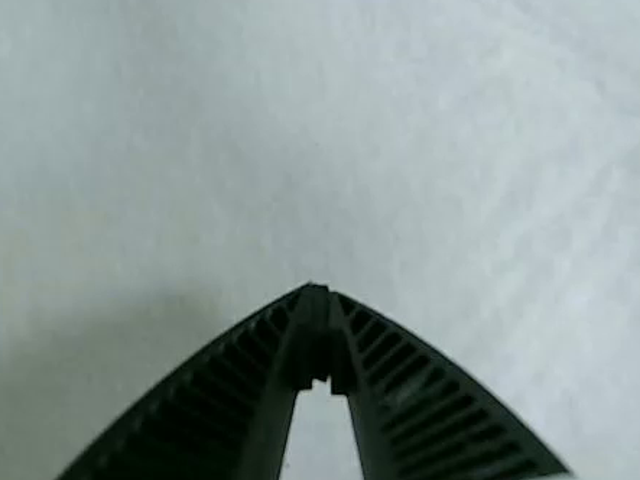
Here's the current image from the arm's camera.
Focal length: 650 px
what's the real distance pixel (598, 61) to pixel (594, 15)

0.5 inches

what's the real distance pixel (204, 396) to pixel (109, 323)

2.4 inches

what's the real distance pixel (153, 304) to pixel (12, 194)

1.7 inches

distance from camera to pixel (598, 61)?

6.3 inches

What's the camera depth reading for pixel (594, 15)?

6.4 inches

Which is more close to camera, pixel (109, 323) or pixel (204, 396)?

pixel (204, 396)

